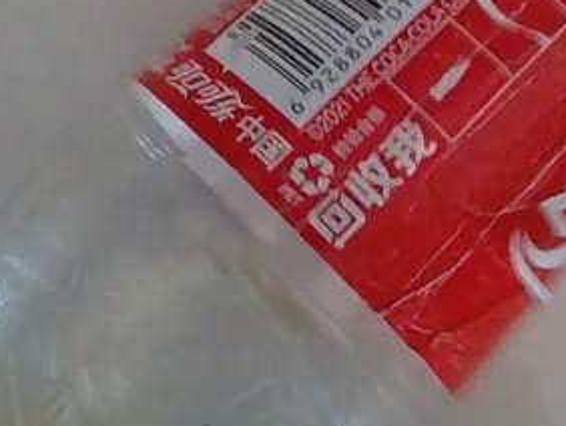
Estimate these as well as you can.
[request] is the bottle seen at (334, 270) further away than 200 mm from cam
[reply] no
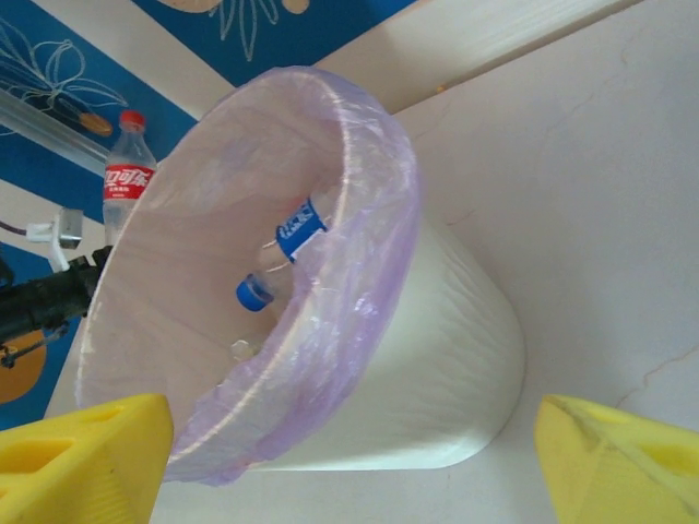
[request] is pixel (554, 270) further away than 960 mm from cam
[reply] no
